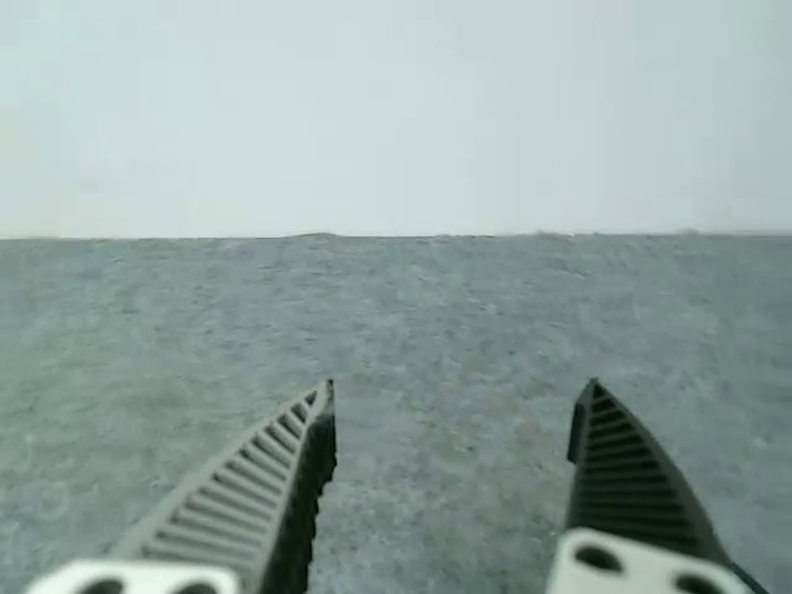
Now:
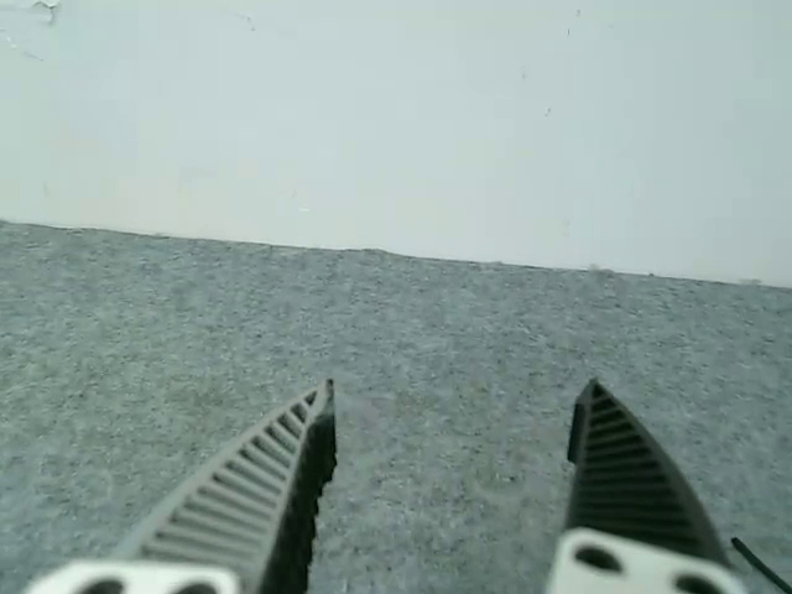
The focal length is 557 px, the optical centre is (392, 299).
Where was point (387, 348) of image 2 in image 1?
[341, 330]
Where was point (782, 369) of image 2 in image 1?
[722, 315]
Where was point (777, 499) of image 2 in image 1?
[722, 440]
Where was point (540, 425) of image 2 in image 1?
[493, 393]
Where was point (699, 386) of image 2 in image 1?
[644, 340]
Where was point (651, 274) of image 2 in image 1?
[594, 232]
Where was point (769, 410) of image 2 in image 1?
[711, 355]
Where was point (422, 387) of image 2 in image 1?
[377, 367]
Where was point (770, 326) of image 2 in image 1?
[709, 274]
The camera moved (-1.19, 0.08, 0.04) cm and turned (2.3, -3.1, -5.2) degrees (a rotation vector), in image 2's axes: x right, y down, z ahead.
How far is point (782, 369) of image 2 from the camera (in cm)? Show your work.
Same point in image 1: (722, 315)
Lens distortion: small
Corrected for the turn = (722, 315) rotated by (-2.3, 3.1, 5.2) degrees = (761, 371)
Shift in x = 761 − 782 = -21 px
Pixels from centre = 761 − 392 = 369 px
Depth = (focal length × move right − pixels from centre × move ahead) ÷ shift = (557 × (-1.19) − 369 × 0.04) ÷ (-21) = (-662.83 − 14.76) ÷ (-21) = -677.59 ÷ (-21) = 32.3 cm
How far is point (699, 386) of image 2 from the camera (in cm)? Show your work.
Same point in image 1: (644, 340)
Lens distortion: small
Corrected for the turn = (644, 340) rotated by (-2.3, 3.1, 5.2) degrees = (677, 389)
Shift in x = 677 − 699 = -22 px
Pixels from centre = 677 − 392 = 285 px
Depth = (focal length × move right − pixels from centre × move ahead) ÷ shift = (557 × (-1.19) − 285 × 0.04) ÷ (-22) = (-662.83 − 11.4) ÷ (-22) = -674.23 ÷ (-22) = 30.6 cm
